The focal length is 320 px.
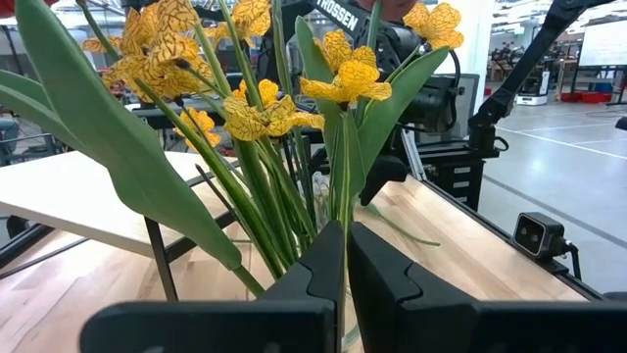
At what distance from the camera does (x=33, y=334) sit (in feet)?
1.112

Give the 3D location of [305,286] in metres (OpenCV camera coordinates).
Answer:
(-0.002, 0.021, 0.062)

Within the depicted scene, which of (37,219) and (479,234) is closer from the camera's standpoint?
(37,219)

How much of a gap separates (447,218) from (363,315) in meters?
0.510

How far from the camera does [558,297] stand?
35.2 centimetres

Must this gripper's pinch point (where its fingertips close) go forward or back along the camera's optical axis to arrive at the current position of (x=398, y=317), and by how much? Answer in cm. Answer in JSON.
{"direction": "back", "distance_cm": 5.1}

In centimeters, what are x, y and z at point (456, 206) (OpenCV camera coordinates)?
(26.1, 4.9, 59.0)

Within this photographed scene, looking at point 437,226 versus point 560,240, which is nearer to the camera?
point 560,240

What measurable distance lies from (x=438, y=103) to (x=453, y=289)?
0.408m

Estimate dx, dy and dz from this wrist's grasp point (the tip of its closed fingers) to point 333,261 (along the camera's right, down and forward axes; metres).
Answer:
(-0.006, 0.000, -0.036)

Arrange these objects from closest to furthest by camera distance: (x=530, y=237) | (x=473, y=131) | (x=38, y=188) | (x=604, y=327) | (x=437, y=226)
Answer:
(x=604, y=327) → (x=38, y=188) → (x=530, y=237) → (x=437, y=226) → (x=473, y=131)

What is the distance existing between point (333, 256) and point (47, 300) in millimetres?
478

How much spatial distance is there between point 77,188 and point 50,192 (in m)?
0.026

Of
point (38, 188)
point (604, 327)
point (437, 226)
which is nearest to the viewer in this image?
point (604, 327)

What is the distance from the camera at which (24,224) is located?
571 millimetres

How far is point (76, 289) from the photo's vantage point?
1.327ft

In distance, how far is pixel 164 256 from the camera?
20.5cm

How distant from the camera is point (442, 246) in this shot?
0.459m

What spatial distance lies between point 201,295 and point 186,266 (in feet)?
0.258

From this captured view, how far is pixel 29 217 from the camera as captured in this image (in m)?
0.290

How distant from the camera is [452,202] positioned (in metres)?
0.605

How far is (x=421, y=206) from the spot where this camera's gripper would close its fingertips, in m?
0.524

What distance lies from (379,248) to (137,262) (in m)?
0.476

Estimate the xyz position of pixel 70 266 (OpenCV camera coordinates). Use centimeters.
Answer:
(-35.8, 12.5, 45.6)

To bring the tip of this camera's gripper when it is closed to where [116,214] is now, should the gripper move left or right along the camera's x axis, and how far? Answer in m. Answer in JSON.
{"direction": "left", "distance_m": 0.179}

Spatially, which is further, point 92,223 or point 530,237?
point 530,237

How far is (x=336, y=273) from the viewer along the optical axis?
68mm
